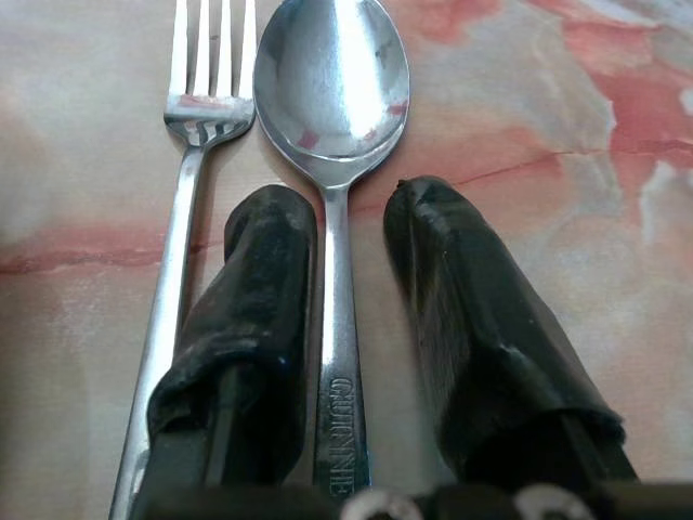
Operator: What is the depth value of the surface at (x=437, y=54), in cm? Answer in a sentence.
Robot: The camera sees the surface at (x=437, y=54) at a depth of 12.8 centimetres.
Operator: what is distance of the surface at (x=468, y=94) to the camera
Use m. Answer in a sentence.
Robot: From where the picture was taken, the surface at (x=468, y=94) is about 0.126 metres away.
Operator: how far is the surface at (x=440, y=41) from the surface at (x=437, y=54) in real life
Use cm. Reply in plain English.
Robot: Straight-line distance, the surface at (x=437, y=54) to the surface at (x=440, y=41): 0.4 centimetres.
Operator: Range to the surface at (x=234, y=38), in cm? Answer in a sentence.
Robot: In camera coordinates, the surface at (x=234, y=38) has a depth of 12.3 centimetres.
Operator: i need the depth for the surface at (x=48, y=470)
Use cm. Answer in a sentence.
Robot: In camera coordinates, the surface at (x=48, y=470) has a depth of 7.7 centimetres.
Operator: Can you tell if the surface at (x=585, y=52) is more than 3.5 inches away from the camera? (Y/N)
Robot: Y.
